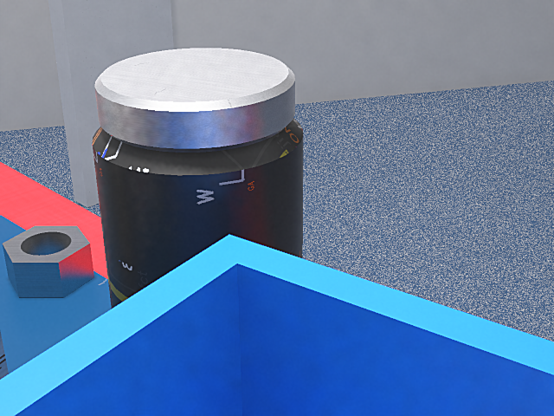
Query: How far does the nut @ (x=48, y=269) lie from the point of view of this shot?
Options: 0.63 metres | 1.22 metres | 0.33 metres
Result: 0.33 metres
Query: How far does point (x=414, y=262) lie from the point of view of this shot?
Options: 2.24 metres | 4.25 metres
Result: 2.24 metres
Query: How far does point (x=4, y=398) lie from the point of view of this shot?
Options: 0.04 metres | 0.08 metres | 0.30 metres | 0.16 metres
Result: 0.16 metres
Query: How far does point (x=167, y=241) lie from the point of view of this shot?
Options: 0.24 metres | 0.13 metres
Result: 0.24 metres
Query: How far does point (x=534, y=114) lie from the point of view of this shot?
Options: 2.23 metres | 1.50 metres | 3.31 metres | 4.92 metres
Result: 3.31 metres
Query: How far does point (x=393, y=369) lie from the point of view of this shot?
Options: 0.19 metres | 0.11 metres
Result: 0.19 metres
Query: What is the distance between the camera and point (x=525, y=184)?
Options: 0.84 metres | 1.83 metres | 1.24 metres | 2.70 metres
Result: 2.70 metres
